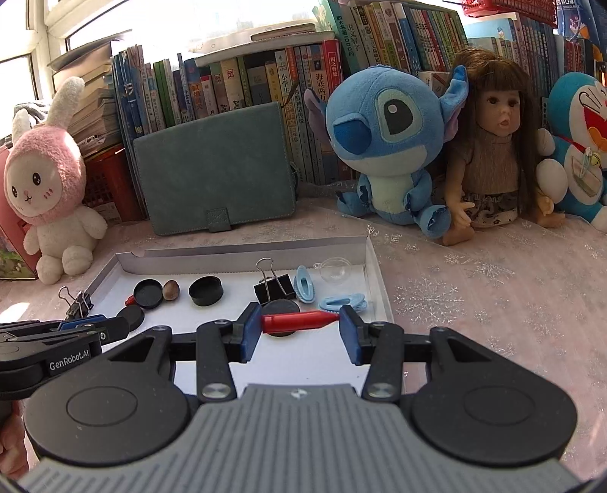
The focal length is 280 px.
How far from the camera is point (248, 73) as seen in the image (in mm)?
373

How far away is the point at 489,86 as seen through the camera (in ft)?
0.748

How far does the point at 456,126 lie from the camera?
0.254 meters

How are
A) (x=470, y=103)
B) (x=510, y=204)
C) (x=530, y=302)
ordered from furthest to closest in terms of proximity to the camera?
(x=510, y=204)
(x=470, y=103)
(x=530, y=302)

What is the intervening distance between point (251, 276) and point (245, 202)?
0.399 ft

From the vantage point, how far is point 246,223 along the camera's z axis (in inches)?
15.19

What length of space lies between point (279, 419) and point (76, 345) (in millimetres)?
134

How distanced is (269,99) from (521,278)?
0.422 metres

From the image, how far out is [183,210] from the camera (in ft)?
1.218

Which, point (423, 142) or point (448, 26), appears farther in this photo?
point (448, 26)

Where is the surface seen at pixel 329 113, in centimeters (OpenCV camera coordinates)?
(3.3, -14.2, 28.9)

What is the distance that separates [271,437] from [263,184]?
1.103 feet

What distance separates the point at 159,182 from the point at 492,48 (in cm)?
54.6

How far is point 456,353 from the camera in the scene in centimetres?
7.4

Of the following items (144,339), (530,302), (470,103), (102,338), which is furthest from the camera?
(470,103)

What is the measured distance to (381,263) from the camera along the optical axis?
283mm

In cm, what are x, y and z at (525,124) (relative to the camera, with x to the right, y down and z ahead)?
(28.7, -15.0, 25.1)

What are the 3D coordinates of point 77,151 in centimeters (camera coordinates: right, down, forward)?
(-32.4, -13.2, 30.0)

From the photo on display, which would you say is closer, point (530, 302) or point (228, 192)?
point (530, 302)

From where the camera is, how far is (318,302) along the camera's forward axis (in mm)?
246

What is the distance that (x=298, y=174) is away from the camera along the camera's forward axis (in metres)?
0.443

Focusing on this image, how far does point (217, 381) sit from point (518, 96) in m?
0.384

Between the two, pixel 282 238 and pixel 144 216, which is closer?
pixel 282 238
